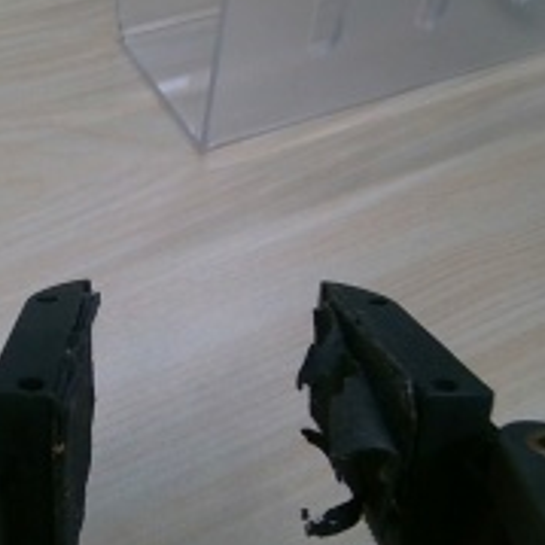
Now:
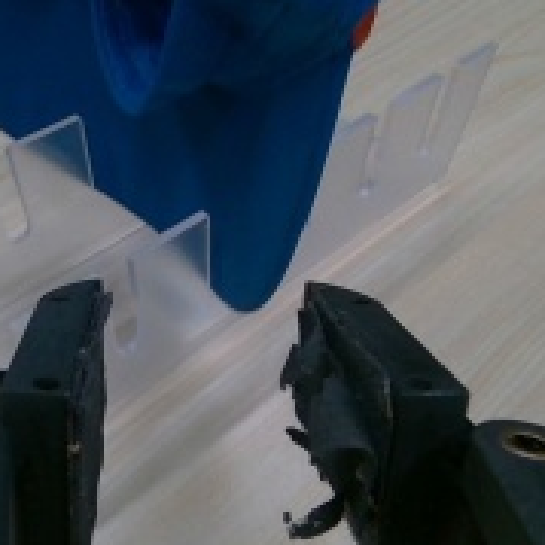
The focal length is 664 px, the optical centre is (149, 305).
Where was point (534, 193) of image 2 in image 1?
out of view
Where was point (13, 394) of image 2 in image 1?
on the gripper
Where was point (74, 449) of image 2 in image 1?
on the gripper
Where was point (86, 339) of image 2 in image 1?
on the gripper
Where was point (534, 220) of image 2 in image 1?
out of view
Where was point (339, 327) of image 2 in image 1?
on the gripper
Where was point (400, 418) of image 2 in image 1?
on the gripper
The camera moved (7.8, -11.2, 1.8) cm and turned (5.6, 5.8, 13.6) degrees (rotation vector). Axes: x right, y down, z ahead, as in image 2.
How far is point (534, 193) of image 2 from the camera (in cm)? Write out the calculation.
Same point in image 1: out of view, so can't triangulate
Depth by eye ≈ 29.8 cm
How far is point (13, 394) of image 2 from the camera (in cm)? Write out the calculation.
Same point in image 1: it moves with the camera, so can't triangulate
Depth by eye ≈ 7.5 cm
